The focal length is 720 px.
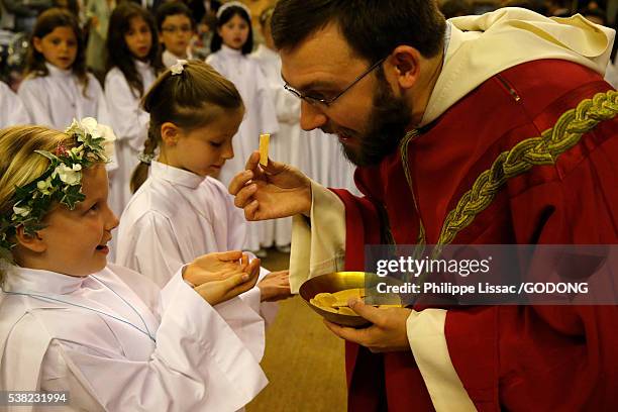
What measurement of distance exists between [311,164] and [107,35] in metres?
2.07

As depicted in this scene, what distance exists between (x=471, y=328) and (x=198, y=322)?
0.74m

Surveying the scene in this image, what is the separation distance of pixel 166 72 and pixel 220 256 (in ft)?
3.45

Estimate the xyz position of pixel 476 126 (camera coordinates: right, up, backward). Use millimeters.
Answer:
(390, 185, -1685)

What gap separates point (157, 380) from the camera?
6.00ft

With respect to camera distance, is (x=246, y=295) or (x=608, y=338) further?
(x=246, y=295)

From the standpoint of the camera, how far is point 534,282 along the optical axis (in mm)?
1556

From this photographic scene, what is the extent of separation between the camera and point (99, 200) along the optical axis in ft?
6.25

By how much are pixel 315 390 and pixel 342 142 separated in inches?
80.8

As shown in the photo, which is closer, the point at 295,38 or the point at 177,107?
the point at 295,38

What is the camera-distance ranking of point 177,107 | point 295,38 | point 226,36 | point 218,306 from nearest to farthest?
point 295,38 < point 218,306 < point 177,107 < point 226,36

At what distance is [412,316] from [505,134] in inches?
18.4

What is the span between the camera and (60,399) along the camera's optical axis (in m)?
1.75

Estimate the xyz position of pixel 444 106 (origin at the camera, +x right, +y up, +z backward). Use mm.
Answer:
(329, 241, -1750)

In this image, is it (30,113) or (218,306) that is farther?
(30,113)

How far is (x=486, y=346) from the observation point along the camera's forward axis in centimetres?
158

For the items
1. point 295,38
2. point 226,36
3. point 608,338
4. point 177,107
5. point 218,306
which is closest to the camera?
point 608,338

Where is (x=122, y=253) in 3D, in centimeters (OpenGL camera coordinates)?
(-69, -18, -269)

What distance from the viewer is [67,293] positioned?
1.87 m

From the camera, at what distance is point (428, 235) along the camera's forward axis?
1.88 m

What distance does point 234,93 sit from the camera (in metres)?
2.81

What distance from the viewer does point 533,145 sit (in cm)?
154

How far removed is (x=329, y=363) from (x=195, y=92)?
73.8 inches
